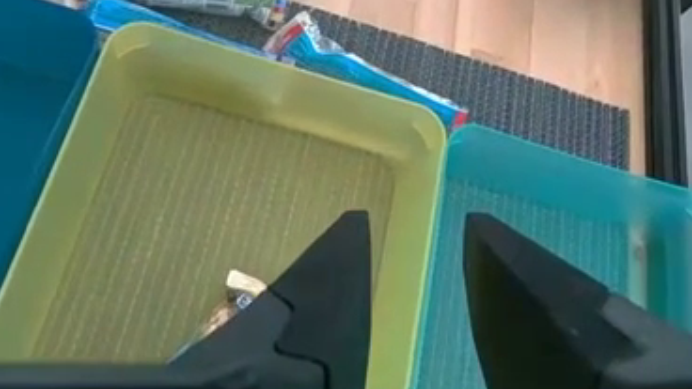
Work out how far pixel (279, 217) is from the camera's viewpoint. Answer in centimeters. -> The camera is 37.2 cm from pixel (279, 217).
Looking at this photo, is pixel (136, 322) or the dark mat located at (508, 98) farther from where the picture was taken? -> The dark mat located at (508, 98) lies farther out.
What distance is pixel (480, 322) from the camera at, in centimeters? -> Looks like 9.6 cm.
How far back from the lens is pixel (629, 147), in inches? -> Approximately 17.7 in.
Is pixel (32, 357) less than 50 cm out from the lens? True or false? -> True
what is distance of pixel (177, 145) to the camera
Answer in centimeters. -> Estimated at 37.0 cm.
